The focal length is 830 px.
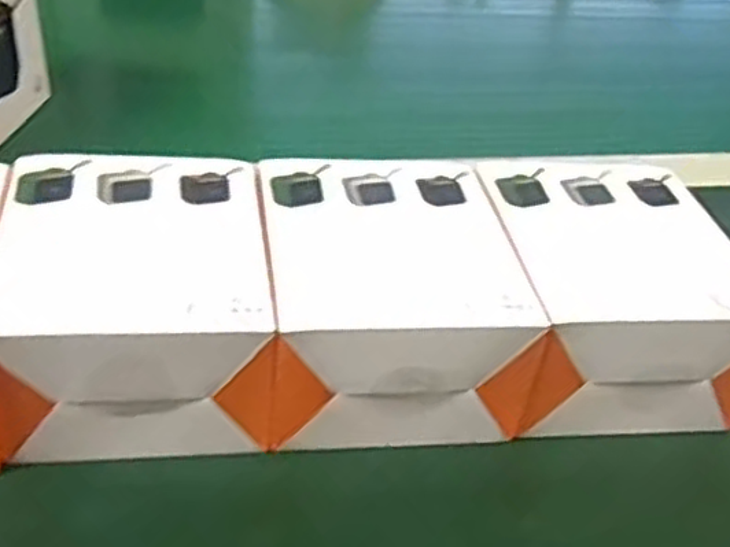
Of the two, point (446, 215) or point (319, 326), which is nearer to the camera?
point (319, 326)

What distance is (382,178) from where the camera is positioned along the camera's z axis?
0.363 m

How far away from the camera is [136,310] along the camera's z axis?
0.912ft

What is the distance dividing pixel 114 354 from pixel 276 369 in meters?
0.055

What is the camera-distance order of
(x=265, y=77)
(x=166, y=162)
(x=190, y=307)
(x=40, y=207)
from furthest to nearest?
(x=265, y=77) → (x=166, y=162) → (x=40, y=207) → (x=190, y=307)

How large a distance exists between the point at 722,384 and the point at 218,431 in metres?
0.201

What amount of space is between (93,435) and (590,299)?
190 mm

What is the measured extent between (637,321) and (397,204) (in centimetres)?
10.6

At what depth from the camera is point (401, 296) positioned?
30.5 cm

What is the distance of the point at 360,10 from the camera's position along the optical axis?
88.6cm

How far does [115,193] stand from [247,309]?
8.5 cm

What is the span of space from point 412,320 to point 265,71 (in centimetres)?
66.7

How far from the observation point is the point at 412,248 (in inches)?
12.94

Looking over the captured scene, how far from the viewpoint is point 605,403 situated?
13.11 inches

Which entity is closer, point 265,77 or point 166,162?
point 166,162

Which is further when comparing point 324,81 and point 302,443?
point 324,81

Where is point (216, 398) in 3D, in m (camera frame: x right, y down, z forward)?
(-0.054, 0.045, 0.295)

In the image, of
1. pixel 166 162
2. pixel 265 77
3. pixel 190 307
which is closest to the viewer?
pixel 190 307

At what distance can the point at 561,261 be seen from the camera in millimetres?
333

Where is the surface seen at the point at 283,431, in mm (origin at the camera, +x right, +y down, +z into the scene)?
(-31, 60, 312)

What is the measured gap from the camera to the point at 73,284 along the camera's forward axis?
0.286 meters

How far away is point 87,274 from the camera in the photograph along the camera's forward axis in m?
0.291

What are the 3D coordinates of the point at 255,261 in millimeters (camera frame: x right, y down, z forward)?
(-40, -4, 308)
